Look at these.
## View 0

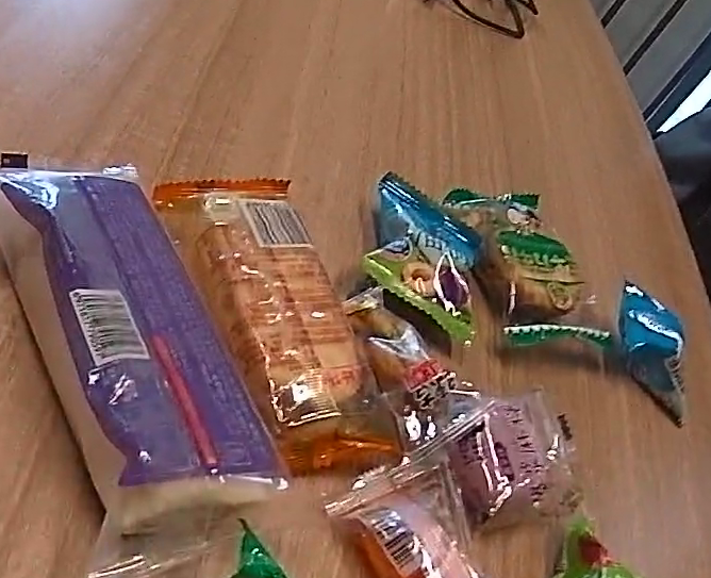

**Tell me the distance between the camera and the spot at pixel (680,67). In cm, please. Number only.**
180.5

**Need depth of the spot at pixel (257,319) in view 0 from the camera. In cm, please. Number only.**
22.7

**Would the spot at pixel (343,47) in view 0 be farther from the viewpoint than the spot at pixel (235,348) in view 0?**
yep

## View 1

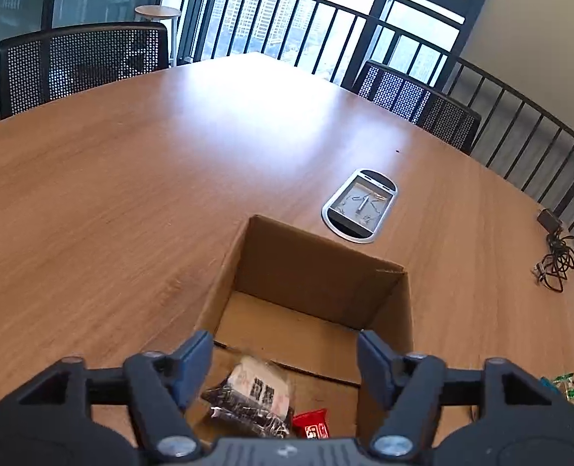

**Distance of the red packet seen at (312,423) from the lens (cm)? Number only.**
27.1

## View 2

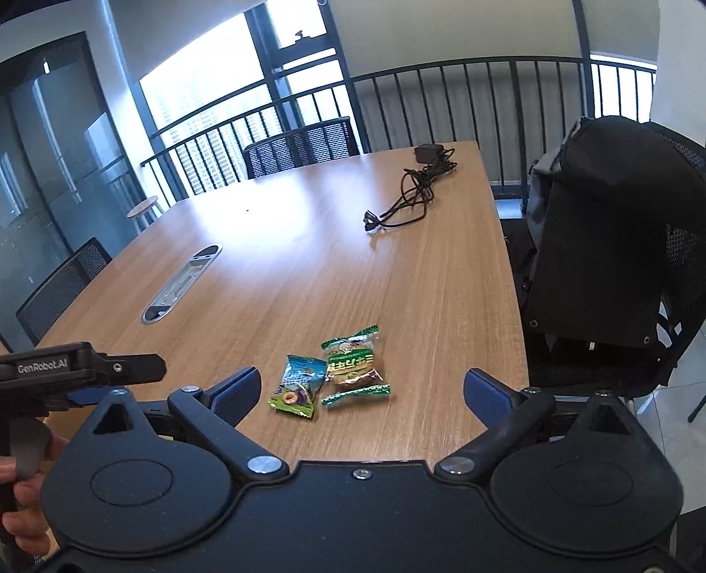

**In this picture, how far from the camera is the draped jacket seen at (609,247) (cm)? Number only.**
39.7

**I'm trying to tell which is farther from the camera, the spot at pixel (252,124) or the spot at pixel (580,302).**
spot at pixel (252,124)

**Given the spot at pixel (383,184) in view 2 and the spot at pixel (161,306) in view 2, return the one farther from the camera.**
spot at pixel (383,184) in view 2

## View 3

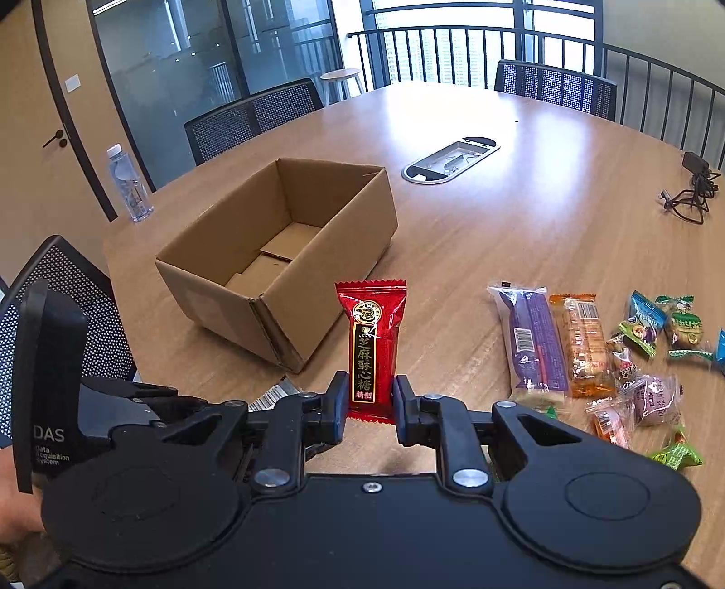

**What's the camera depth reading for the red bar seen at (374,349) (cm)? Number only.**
14.1

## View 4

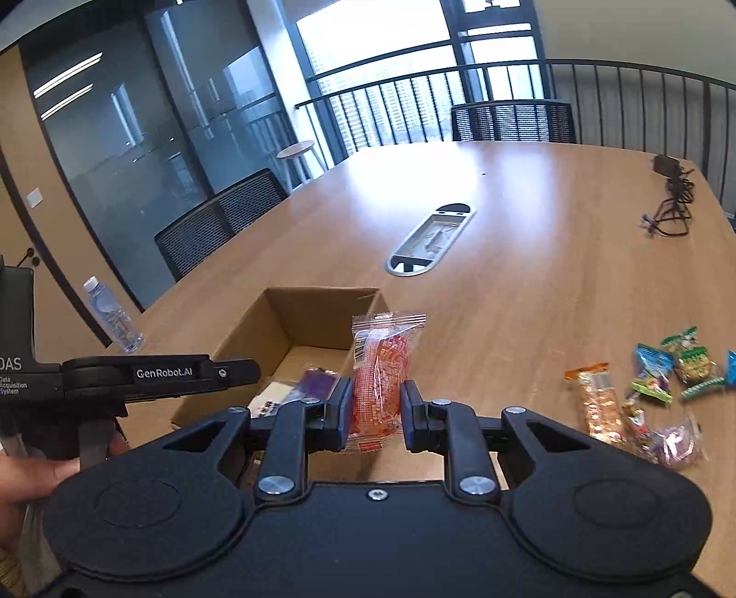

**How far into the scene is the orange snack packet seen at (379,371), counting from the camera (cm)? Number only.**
13.9

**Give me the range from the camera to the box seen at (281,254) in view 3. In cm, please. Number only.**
40.3

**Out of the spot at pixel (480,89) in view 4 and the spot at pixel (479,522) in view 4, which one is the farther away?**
spot at pixel (480,89) in view 4

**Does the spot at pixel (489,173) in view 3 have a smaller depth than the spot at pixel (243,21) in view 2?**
yep

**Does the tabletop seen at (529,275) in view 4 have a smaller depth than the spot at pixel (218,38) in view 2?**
yep

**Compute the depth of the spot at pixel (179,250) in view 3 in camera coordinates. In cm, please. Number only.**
30.3

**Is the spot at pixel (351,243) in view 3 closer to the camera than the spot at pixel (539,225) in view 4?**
yep

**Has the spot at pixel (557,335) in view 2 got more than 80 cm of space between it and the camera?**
nope

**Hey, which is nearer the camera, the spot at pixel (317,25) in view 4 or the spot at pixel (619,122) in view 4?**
spot at pixel (619,122) in view 4

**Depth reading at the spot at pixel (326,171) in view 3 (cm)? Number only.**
36.6

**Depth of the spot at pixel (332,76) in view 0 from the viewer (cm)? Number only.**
39.6

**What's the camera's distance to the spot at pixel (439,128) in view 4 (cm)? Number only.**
184.8

